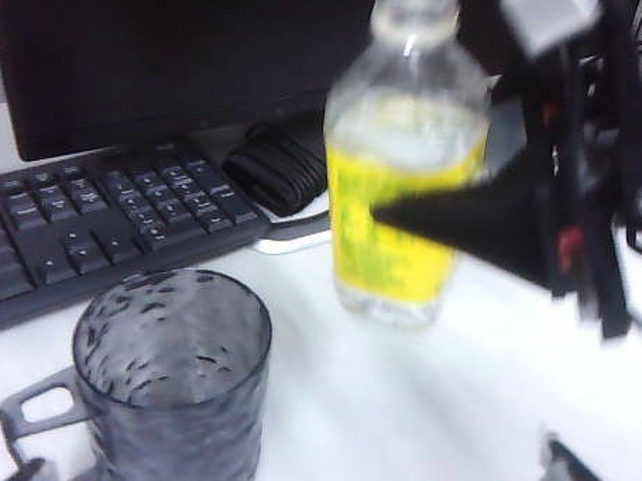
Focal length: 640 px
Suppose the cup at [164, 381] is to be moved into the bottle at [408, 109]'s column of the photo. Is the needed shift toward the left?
No.
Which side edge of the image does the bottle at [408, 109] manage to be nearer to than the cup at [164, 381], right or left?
Right.
